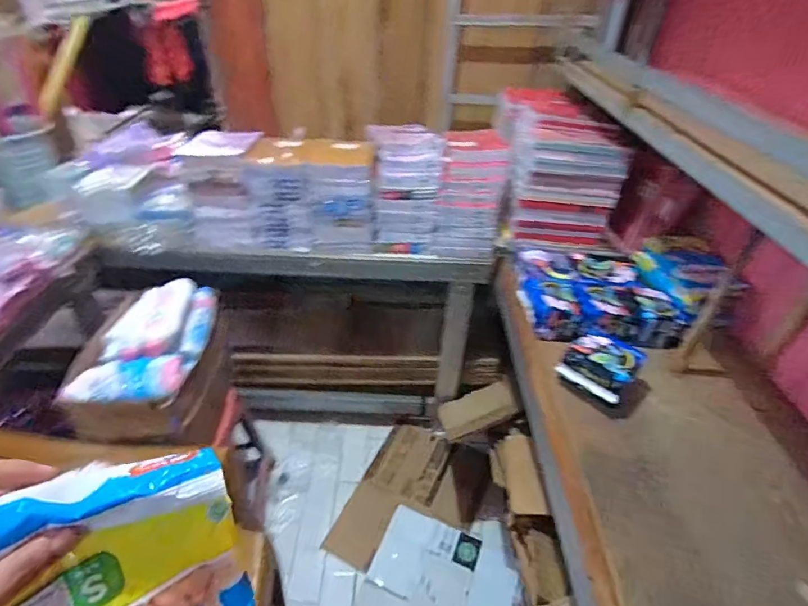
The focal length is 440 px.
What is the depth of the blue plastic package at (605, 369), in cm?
86.2
